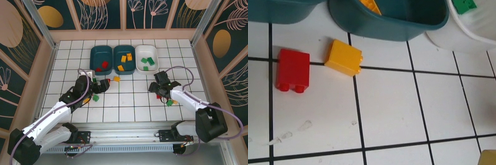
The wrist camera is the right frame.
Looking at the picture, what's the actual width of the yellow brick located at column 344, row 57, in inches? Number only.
1.6
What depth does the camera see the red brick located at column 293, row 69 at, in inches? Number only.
9.9
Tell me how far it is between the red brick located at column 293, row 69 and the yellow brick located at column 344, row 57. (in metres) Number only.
0.064
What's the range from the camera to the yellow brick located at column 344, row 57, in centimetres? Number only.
28.8
